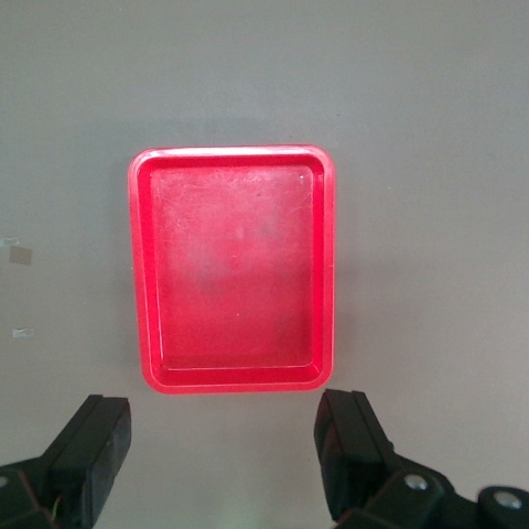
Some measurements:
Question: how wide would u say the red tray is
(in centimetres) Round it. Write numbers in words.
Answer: twenty-six centimetres

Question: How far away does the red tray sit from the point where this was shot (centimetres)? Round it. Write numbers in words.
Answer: fifty-eight centimetres

